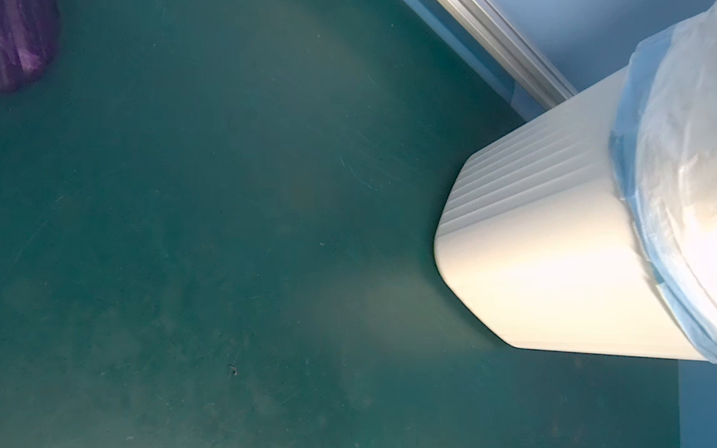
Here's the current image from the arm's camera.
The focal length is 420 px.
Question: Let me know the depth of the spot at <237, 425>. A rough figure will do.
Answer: 32 centimeters.

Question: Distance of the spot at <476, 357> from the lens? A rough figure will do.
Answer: 50 centimeters.

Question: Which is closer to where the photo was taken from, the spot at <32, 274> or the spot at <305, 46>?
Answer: The spot at <32, 274>.

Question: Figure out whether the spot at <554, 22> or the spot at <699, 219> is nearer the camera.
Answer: The spot at <699, 219>.

